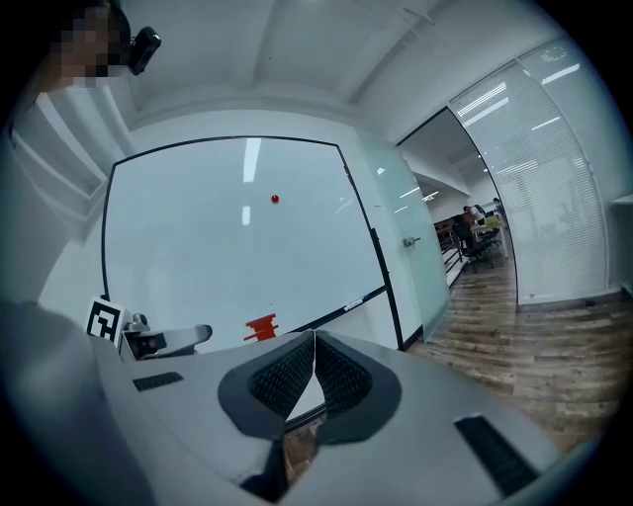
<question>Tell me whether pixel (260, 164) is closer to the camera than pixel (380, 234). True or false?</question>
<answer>true</answer>
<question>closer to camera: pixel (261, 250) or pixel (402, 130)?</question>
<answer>pixel (261, 250)</answer>
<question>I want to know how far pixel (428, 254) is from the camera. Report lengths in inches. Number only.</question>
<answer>56</answer>
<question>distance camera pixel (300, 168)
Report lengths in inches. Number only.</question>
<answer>26</answer>
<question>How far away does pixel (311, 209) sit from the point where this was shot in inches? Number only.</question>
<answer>25</answer>
